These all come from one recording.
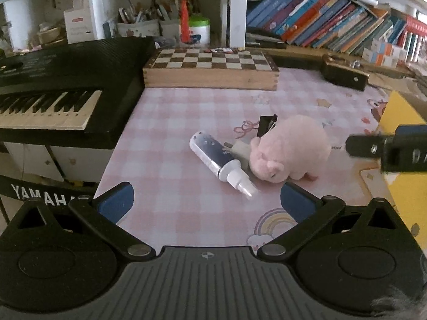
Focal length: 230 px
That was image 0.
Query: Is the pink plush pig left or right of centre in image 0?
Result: right
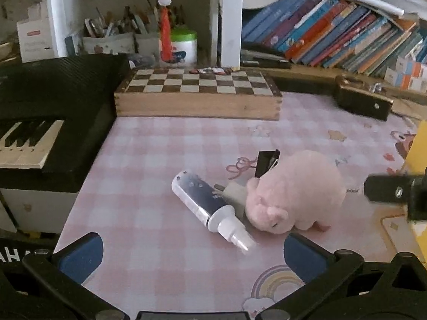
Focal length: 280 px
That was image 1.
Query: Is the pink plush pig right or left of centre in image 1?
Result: right
